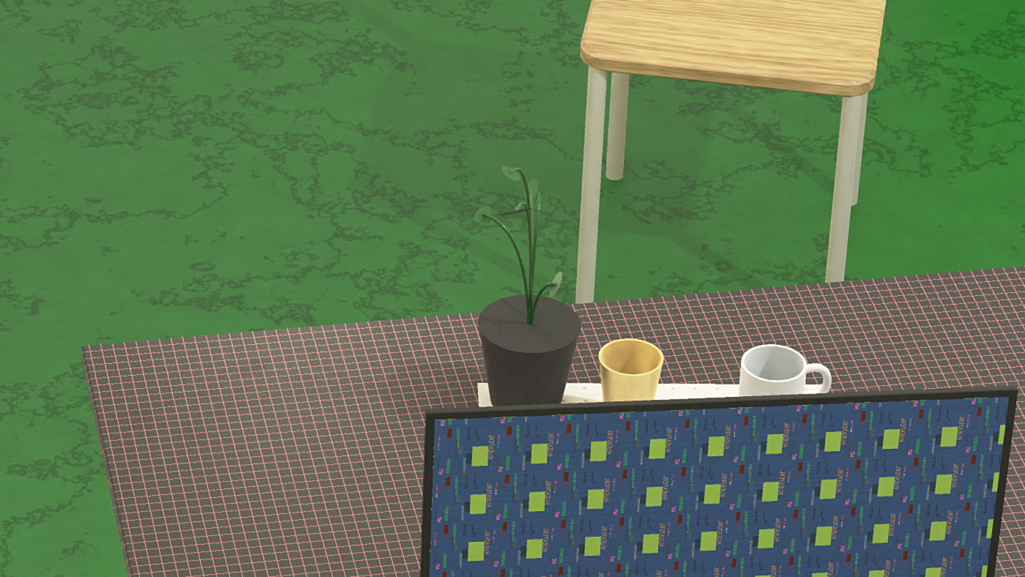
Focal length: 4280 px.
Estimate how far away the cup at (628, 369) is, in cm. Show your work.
Real size ≈ 7.3 cm
Edge pixels: (601, 371), (661, 368)
Size in the image = √((661 - 601)² + (371 - 368)²) = 60 px
Depth = focal length · real size / size in the image = 4280 · 7.3 / 60 = 520.7 cm
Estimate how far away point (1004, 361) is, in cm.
531.1
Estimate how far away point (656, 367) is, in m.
5.147
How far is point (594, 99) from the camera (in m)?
6.387
